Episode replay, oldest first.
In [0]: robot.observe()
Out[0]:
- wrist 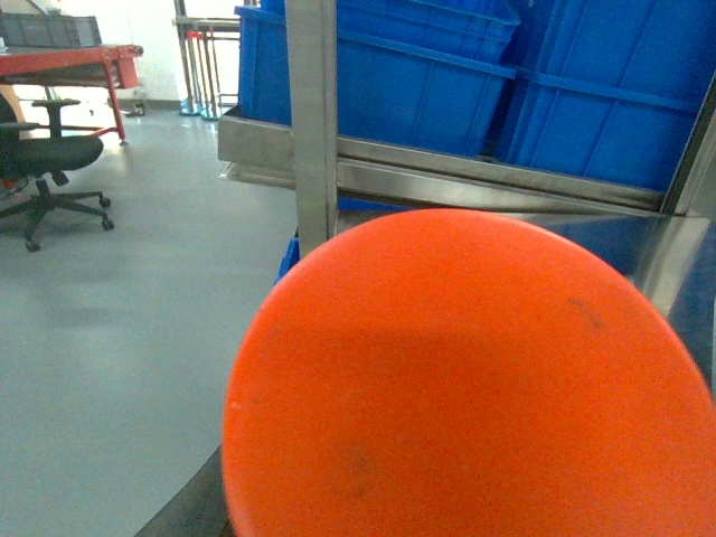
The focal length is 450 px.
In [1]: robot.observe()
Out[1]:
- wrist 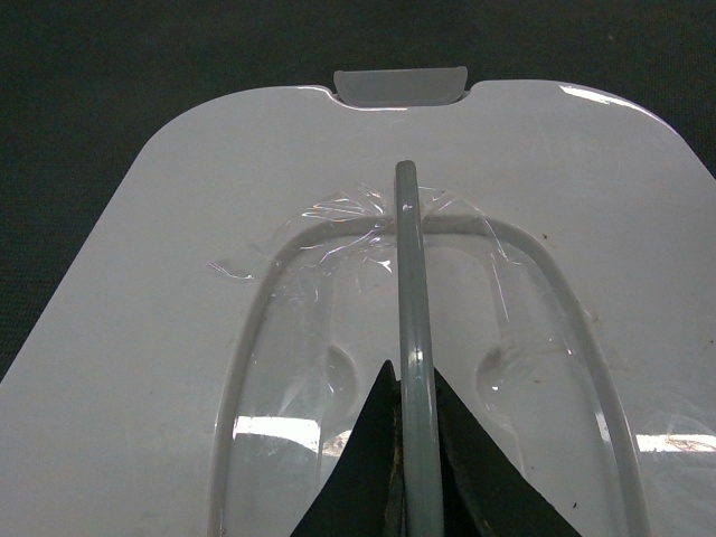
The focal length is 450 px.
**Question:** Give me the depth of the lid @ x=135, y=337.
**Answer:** 0.131 m.

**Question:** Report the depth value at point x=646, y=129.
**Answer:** 0.181 m.

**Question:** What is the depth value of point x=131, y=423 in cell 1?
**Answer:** 0.115 m.

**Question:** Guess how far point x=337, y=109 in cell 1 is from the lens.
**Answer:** 0.196 m.

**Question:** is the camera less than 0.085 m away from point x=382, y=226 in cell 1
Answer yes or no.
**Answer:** No.

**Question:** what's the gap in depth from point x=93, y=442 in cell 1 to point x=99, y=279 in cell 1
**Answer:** 0.032 m.

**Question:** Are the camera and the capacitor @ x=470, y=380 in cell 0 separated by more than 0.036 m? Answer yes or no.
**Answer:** Yes.

